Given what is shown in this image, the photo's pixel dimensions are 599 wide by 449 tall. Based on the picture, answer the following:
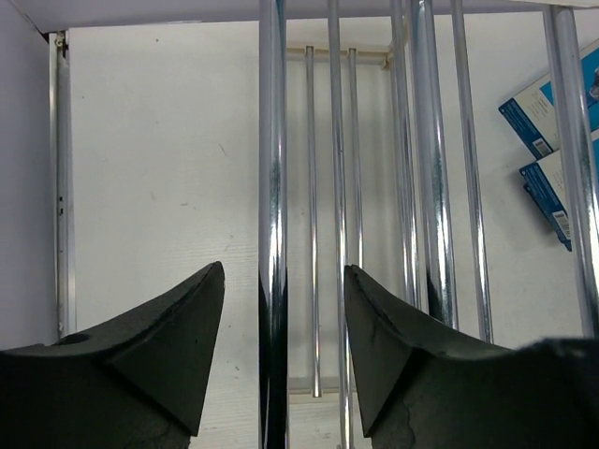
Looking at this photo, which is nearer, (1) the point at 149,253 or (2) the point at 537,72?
(1) the point at 149,253

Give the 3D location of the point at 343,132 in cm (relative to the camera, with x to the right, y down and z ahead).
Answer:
(6.4, -13.2, 50.5)

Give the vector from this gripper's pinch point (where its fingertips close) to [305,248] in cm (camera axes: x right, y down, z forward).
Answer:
(1.5, 0.8, 32.6)

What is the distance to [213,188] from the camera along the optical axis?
1.566 feet

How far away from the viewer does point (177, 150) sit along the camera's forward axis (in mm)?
481

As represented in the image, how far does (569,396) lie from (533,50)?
0.679 m

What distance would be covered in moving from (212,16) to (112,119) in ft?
0.648

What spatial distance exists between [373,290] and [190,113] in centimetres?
44.8

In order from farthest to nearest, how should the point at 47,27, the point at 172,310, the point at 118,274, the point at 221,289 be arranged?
the point at 47,27 → the point at 118,274 → the point at 221,289 → the point at 172,310

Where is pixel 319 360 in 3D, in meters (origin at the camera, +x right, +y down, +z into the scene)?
(0.027, 0.164, 0.456)

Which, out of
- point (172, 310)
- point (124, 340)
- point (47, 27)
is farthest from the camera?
point (47, 27)

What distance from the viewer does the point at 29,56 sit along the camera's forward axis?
0.470m

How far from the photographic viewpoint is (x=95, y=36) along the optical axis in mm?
493

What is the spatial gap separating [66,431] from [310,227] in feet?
1.409

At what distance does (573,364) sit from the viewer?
3.2 cm

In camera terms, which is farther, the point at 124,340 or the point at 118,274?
the point at 118,274

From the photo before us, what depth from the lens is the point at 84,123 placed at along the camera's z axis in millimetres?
475

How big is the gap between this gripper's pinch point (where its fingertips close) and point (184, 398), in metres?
0.063

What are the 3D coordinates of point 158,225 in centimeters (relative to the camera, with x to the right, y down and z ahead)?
(-17.6, -0.4, 46.4)

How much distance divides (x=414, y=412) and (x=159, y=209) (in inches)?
17.84

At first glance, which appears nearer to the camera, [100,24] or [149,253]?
[149,253]

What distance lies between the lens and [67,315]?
1.481 ft

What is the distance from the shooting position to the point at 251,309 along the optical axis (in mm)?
459

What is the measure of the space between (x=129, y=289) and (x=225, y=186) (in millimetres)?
174

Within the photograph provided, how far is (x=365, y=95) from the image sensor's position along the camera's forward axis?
515 mm

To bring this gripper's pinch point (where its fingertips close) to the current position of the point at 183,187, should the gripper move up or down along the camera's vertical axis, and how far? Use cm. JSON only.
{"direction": "up", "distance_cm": 7.0}

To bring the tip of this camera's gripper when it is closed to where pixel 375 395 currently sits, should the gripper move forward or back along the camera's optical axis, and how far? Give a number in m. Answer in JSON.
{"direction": "back", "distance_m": 0.055}
